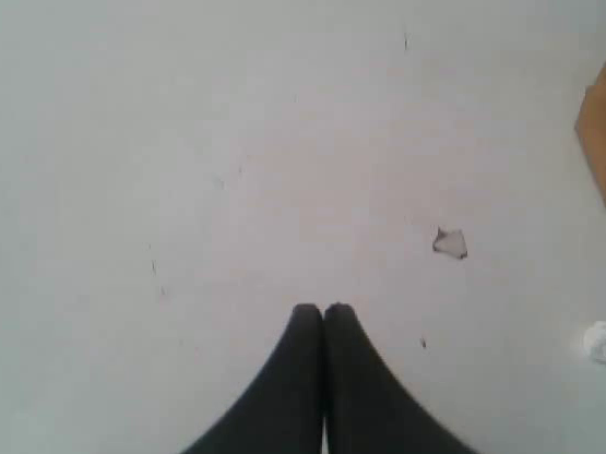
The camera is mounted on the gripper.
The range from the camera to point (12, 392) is 0.225 m.
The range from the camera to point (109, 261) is 0.268 m.
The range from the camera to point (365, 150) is 0.348 m.
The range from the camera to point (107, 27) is 0.382 m.
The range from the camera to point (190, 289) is 0.266 m.
